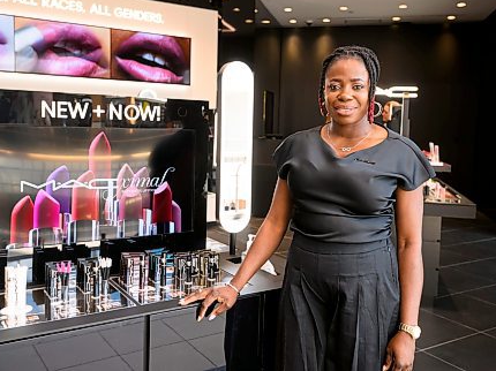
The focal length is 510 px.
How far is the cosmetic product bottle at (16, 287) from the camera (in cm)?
172.9
